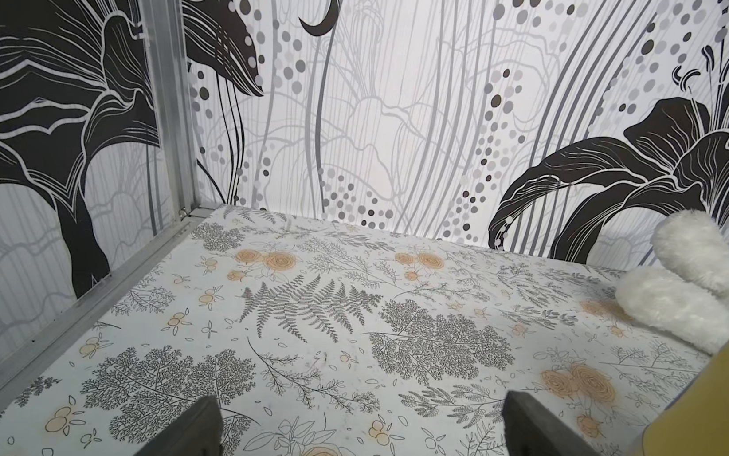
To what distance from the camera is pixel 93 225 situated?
1.126ft

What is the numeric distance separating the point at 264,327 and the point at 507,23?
0.469m

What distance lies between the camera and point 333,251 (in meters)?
0.423

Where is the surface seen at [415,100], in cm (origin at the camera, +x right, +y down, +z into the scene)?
(7.6, -17.8, 45.4)

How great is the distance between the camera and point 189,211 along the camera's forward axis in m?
0.492

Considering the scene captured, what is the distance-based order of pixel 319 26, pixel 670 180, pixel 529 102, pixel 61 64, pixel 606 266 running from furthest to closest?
pixel 606 266 → pixel 670 180 → pixel 529 102 → pixel 319 26 → pixel 61 64

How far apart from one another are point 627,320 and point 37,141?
695 mm

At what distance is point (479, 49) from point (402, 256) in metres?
0.292

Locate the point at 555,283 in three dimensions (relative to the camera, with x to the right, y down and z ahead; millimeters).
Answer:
(288, 79, 456)

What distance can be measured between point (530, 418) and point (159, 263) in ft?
1.240

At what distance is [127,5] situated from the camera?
1.157ft

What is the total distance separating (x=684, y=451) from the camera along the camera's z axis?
17.7cm

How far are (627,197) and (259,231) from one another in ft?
1.965

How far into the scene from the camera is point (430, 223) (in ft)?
1.744

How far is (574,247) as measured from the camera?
0.546 metres

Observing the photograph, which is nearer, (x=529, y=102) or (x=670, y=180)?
(x=529, y=102)

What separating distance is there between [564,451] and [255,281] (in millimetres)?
323

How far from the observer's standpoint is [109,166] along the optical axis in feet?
1.169

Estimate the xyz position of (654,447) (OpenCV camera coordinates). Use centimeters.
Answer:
(19.1, 13.6, 19.7)

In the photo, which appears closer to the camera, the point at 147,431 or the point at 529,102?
the point at 147,431

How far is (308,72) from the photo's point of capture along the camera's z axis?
43.9cm

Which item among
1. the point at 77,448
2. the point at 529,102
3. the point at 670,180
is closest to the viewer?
the point at 77,448

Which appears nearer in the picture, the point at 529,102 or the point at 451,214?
the point at 529,102
